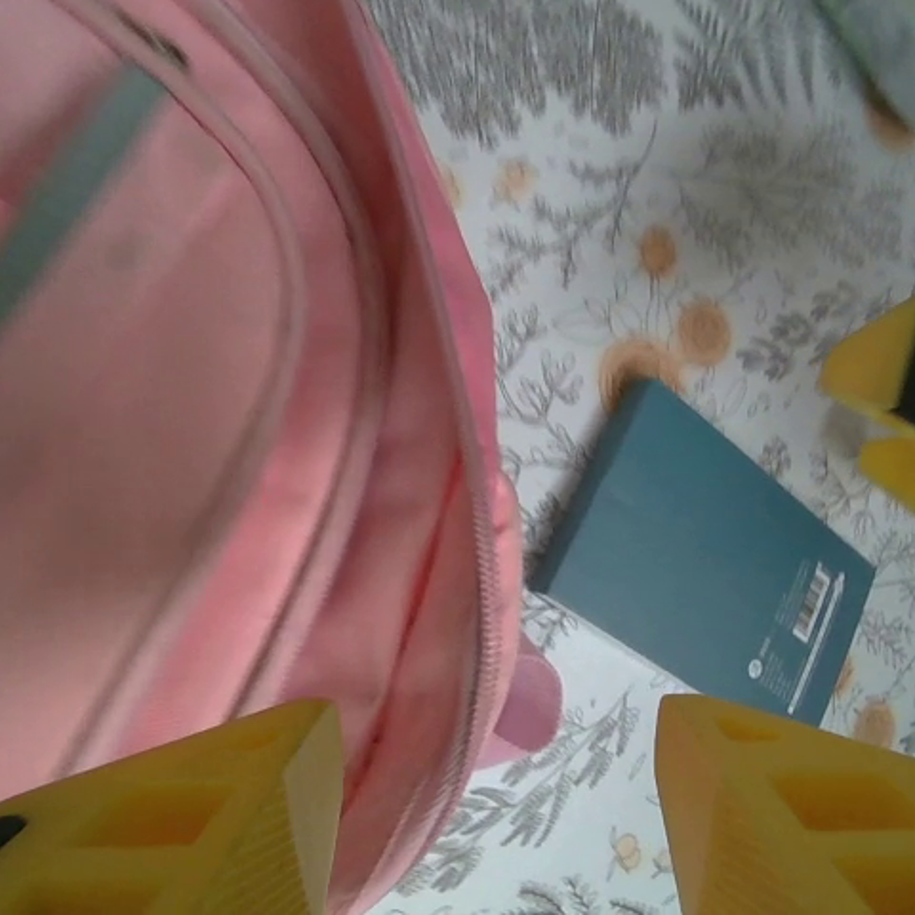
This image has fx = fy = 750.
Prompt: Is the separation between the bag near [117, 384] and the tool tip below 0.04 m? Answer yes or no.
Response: no

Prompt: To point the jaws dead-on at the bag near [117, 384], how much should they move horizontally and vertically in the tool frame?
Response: 0.074 m left, 0.022 m up

